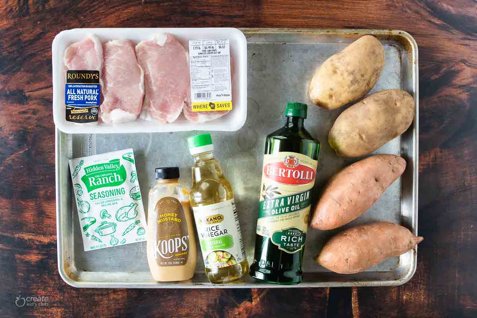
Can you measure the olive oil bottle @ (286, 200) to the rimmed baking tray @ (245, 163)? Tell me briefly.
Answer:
Somewhere around 8.7 cm.
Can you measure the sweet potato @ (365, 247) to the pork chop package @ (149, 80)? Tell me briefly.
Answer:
Somewhere around 36.0 cm.
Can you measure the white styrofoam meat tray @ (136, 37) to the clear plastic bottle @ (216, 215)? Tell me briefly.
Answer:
Somewhere around 26.1 cm.
